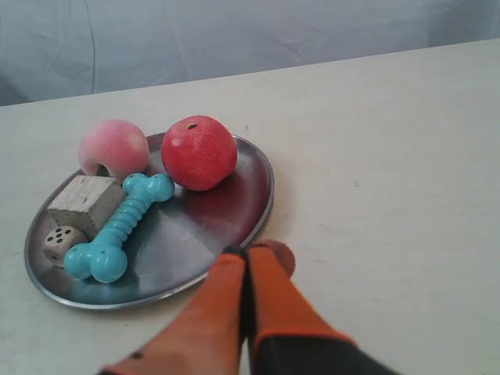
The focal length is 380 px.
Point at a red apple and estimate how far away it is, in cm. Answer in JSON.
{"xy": [199, 152], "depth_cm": 38.8}
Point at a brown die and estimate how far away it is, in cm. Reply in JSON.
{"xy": [64, 243], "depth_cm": 36.1}
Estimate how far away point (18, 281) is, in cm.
37.4
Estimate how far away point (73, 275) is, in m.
0.35
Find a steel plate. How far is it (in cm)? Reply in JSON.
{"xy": [187, 242], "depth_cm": 37.2}
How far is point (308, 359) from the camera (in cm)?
6.3
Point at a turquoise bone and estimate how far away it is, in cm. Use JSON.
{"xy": [117, 228], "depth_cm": 37.2}
